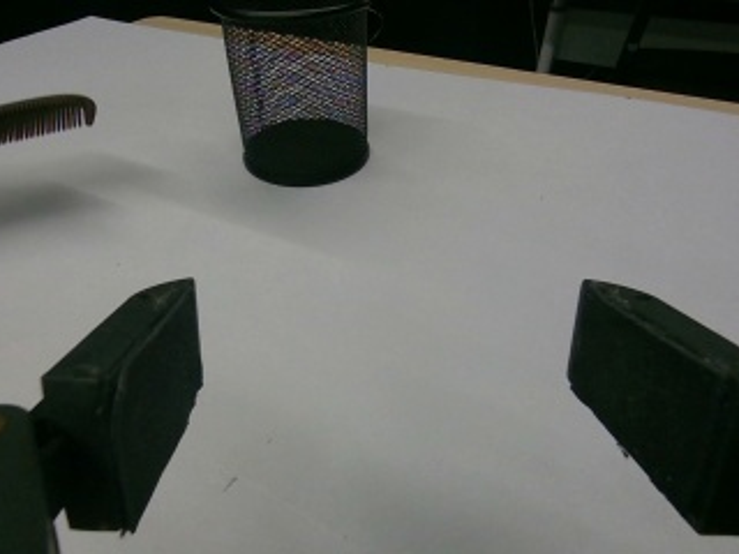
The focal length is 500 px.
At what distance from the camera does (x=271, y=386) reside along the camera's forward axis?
195 millimetres

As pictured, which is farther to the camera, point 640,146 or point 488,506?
point 640,146

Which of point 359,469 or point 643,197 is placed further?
point 643,197

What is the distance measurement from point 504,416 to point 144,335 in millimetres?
148

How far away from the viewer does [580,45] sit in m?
1.564

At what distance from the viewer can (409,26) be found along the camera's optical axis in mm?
1960

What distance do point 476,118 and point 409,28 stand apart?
71.33 inches

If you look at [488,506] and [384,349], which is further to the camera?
[384,349]

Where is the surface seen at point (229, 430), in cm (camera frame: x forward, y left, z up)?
(18.1, 5.1, -5.6)

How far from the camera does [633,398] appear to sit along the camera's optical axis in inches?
3.25

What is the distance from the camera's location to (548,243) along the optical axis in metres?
0.262

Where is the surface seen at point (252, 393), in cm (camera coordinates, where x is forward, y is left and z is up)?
(19.3, 4.5, -4.5)

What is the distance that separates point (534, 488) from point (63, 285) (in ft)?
0.737

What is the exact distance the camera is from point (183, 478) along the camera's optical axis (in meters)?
0.167

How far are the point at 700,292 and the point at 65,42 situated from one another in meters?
0.599

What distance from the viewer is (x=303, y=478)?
0.168 meters

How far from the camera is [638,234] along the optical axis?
268 mm
